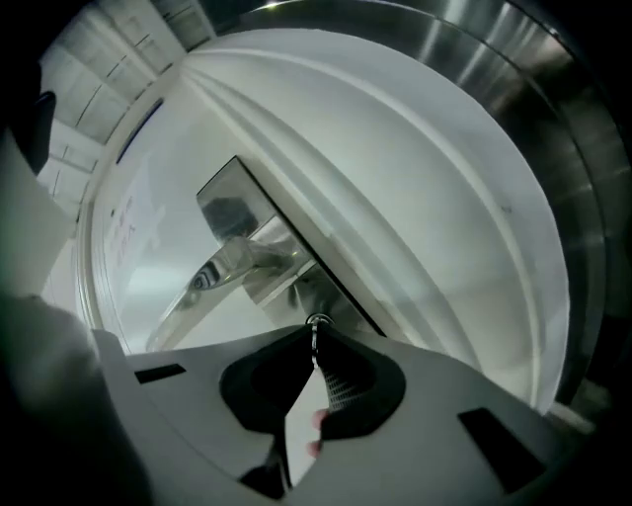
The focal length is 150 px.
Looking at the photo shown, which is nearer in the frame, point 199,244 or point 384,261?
point 384,261

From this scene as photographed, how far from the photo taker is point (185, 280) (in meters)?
0.14

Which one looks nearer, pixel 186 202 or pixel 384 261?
pixel 384 261

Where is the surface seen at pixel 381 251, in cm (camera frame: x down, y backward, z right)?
(-0.1, -9.5, 4.2)

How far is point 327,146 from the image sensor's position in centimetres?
9.6

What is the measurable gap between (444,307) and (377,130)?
0.440 ft

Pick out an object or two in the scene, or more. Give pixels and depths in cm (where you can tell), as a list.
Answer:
- lock plate [258, 212]: 13.0 cm
- key [315, 322]
- lever handle [230, 265]: 7.2 cm

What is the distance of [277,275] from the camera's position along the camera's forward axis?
121 mm

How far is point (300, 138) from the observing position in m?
0.10

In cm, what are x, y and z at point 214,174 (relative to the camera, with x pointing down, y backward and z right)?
(-9.4, -14.7, -12.5)

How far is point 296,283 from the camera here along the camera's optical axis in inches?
4.73

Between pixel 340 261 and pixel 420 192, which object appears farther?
pixel 340 261

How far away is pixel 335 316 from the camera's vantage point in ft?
0.38

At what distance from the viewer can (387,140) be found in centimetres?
8.3

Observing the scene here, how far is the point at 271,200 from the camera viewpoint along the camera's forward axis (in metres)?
0.14

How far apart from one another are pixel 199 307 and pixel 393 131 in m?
0.17

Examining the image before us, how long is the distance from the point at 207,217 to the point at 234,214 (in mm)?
40

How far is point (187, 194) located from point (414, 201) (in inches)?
9.74
